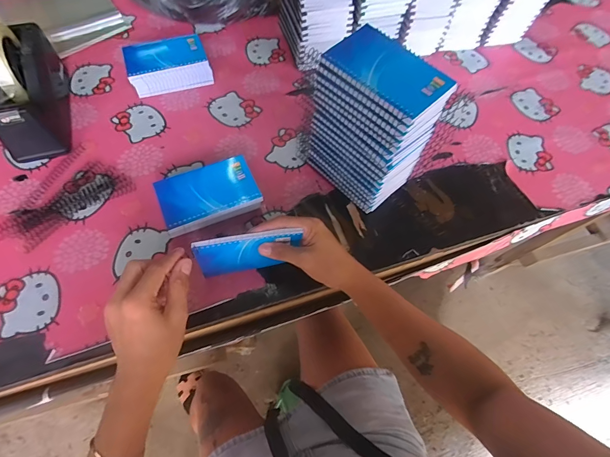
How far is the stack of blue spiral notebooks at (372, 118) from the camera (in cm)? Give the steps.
Endpoints: (407, 49), (326, 179)
True span ≈ 20.5 cm
Span in pixels = √((407 - 326)² + (179 - 49)²) = 153 px
Focal length ≈ 350 px
Distance from the camera = focal length · true span / span in pixels = 350 · 20.5 / 153 = 46.9 cm
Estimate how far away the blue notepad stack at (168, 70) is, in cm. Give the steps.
Endpoints: (126, 74), (207, 57)
True span ≈ 14.4 cm
Span in pixels = √((207 - 126)² + (74 - 57)²) = 83 px
Distance from the camera = focal length · true span / span in pixels = 350 · 14.4 / 83 = 60.7 cm
